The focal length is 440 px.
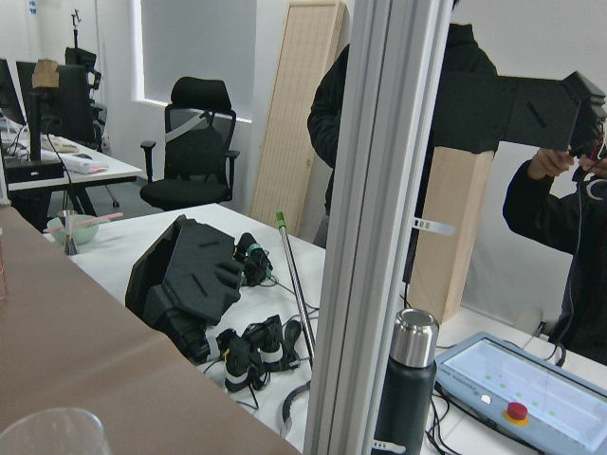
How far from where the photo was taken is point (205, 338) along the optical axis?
0.81 m

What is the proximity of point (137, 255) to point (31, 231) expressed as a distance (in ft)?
0.87

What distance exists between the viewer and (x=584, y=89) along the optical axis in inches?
29.22

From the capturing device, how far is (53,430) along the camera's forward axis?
0.28 m

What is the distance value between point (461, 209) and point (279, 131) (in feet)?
6.46

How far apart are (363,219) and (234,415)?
1.146 feet

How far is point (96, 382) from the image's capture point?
593mm

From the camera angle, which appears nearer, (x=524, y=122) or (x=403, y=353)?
(x=403, y=353)

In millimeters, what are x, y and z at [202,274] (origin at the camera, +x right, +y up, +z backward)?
(-197, -93, -846)

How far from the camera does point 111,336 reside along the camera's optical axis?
2.274 feet

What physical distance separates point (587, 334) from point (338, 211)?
3.603 feet

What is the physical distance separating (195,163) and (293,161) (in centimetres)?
80.8

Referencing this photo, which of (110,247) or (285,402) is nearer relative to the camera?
(285,402)

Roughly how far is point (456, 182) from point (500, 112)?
0.16 m

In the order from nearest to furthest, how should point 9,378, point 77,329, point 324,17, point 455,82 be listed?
point 9,378
point 77,329
point 455,82
point 324,17

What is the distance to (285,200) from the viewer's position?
2.74 meters

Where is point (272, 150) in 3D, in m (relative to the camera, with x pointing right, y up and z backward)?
(-0.203, 0.481, -2.777)

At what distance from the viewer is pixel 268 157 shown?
2794 mm

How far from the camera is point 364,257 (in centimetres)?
35.0

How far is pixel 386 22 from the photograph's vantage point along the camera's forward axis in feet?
0.99

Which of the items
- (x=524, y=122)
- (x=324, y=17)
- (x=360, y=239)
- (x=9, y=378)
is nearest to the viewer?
(x=360, y=239)

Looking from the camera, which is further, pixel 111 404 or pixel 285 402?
pixel 285 402

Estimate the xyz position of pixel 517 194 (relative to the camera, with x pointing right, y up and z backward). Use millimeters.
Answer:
(537, 79, -1108)
